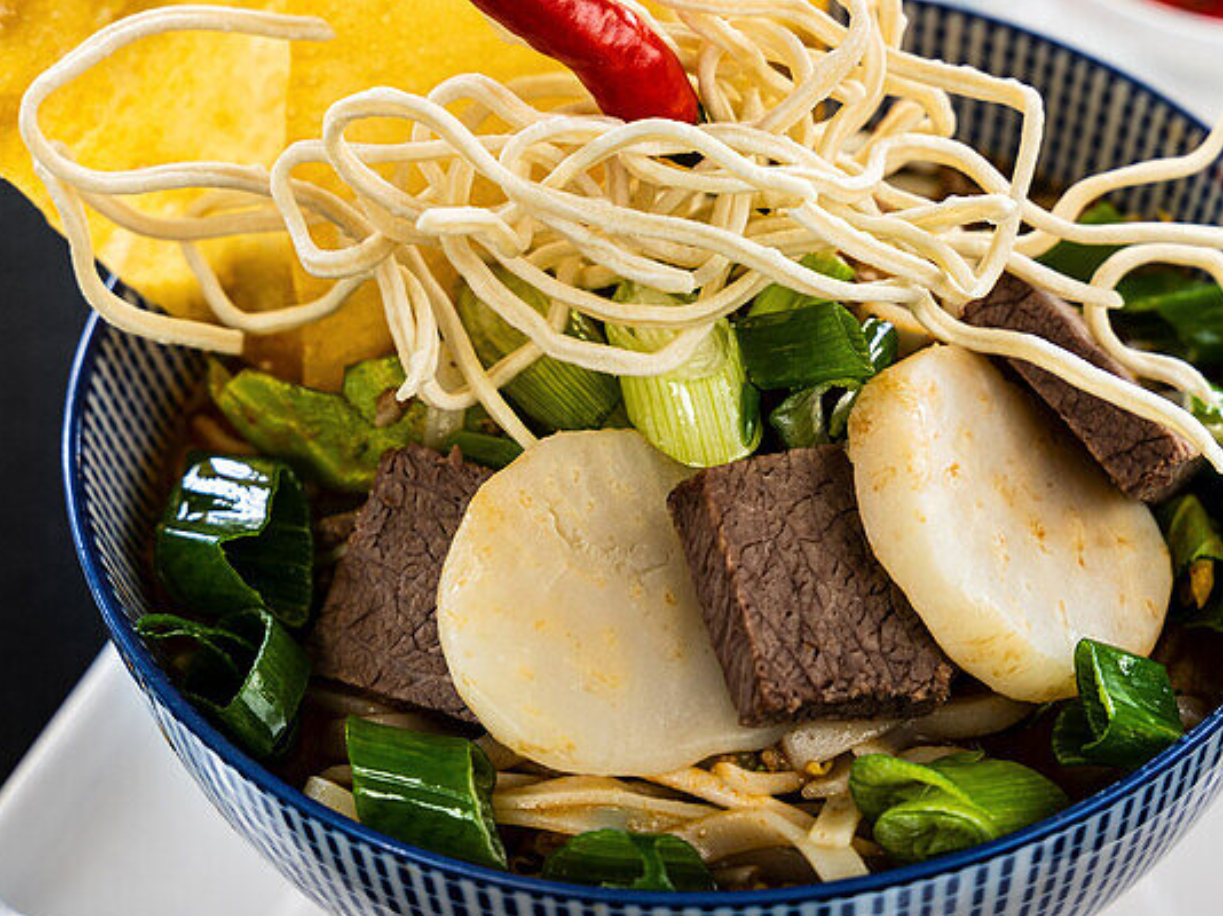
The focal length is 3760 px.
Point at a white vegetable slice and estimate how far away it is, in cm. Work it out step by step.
Location: (1001, 525)
Opposite edges: (878, 374), (1143, 651)
Size in the image = √((1143 − 878)² + (651 − 374)²) = 383 px
Real size ≈ 4.3 cm
Distance from the camera = focal length × real size / size in the image = 3760 × 4.3 / 383 = 42.2 cm
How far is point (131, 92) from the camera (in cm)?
45.4
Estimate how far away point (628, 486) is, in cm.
42.9
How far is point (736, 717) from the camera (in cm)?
41.9
